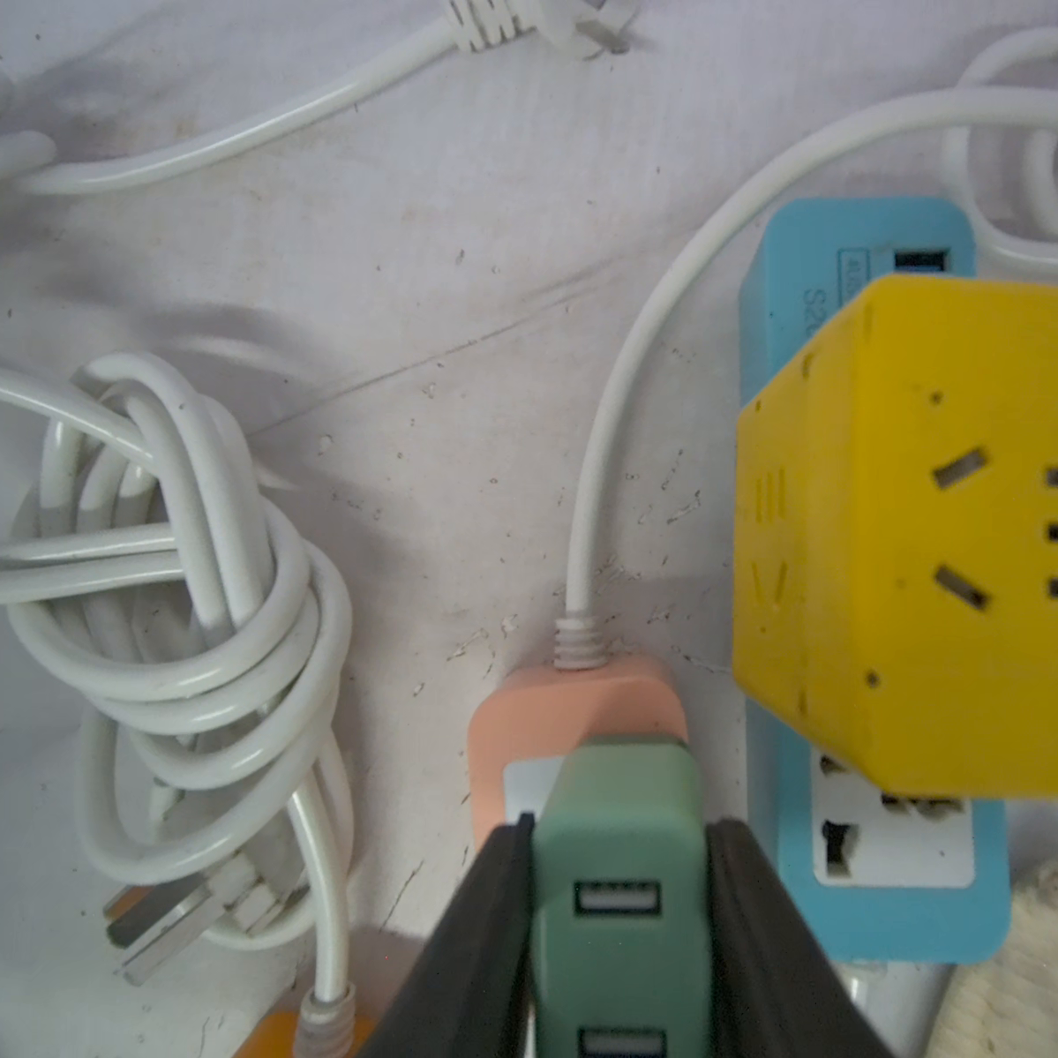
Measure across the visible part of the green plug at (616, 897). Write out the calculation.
Actual size ≈ 2.4 cm
Edges: (535, 897), (707, 897)
Size in the image = 707 − 535 = 172 px
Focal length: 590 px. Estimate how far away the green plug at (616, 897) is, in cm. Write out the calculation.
Depth = focal length × actual size ÷ size in the image = 590 × 2.4 ÷ 172 = 8.2 cm
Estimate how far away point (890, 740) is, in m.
0.069
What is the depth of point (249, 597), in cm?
13.4
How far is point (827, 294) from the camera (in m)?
0.138
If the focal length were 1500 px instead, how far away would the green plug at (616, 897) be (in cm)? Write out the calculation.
Depth = focal length × actual size ÷ size in the image = 1500 × 2.4 ÷ 172 = 20.9 cm
